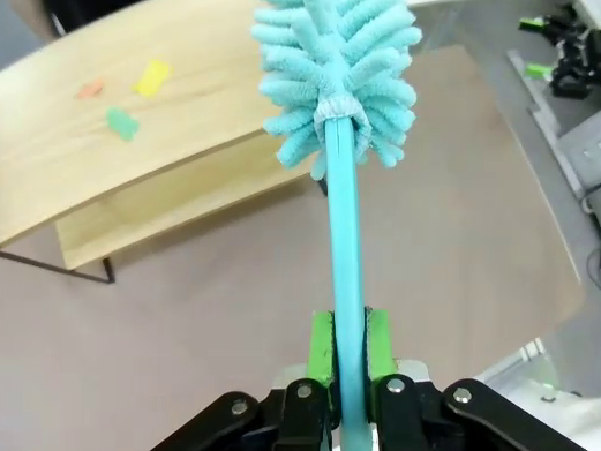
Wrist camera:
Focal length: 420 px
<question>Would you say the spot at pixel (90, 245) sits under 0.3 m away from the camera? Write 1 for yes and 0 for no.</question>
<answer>0</answer>
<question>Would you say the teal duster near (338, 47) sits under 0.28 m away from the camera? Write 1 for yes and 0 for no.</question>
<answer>1</answer>
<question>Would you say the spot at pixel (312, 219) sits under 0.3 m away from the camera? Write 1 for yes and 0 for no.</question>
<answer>0</answer>
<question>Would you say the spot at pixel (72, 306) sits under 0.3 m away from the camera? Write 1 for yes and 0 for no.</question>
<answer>0</answer>
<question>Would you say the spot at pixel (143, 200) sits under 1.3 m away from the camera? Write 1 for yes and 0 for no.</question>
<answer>1</answer>
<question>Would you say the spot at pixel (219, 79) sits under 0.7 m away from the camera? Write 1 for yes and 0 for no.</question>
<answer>1</answer>
